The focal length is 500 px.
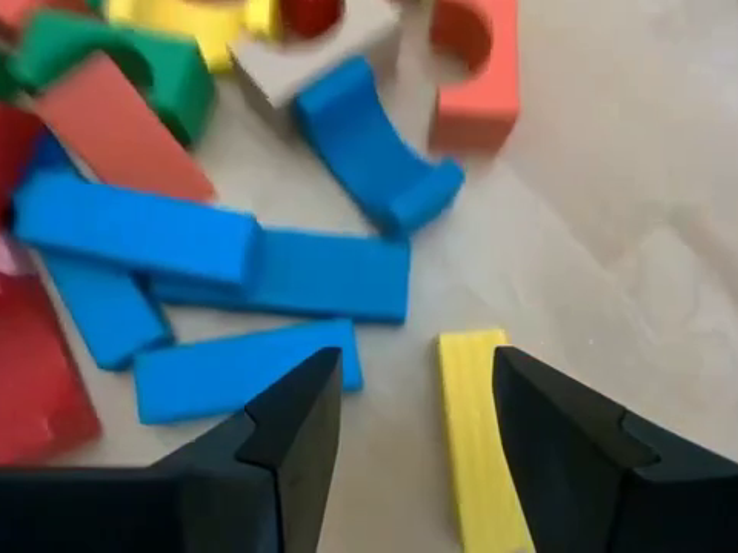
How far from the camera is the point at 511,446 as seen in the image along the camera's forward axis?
3.67 inches

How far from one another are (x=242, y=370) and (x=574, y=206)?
0.471ft

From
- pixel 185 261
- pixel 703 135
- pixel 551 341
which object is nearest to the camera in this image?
pixel 185 261

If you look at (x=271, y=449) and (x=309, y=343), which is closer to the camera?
(x=271, y=449)

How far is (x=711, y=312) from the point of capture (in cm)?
19.2

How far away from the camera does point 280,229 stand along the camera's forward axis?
181 mm

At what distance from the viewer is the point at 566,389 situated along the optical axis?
0.08 m

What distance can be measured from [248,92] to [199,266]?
0.08 metres

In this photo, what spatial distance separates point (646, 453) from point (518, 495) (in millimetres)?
35

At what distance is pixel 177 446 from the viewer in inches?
6.94

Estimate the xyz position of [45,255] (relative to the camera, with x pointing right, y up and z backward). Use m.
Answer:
(-0.113, 0.007, -0.172)

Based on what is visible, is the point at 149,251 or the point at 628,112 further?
the point at 628,112

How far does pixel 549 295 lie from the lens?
0.19 meters

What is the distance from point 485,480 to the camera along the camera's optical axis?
0.531 ft

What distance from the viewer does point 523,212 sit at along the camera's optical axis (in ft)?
0.66

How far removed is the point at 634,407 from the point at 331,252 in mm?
126

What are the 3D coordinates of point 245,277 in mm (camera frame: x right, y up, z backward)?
(-41, 0, -165)

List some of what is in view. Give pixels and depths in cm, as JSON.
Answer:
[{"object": "yellow bar", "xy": [480, 446], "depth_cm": 16.4}]
